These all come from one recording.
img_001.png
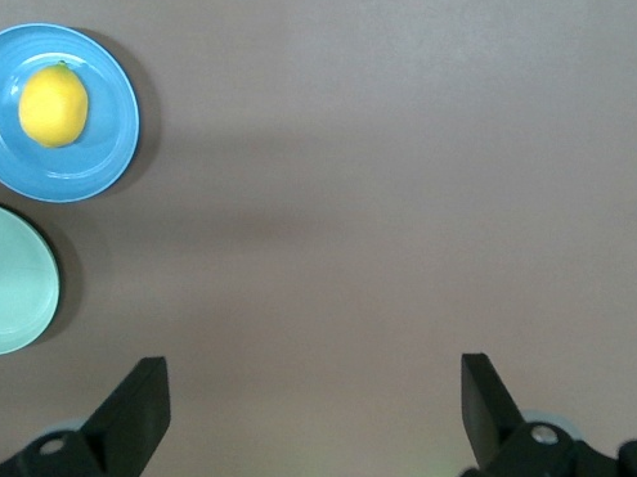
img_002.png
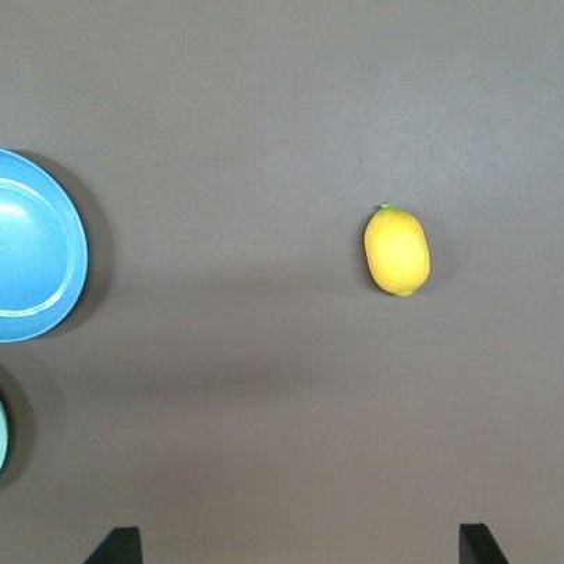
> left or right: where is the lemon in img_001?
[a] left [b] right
a
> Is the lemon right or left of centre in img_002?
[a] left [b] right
b
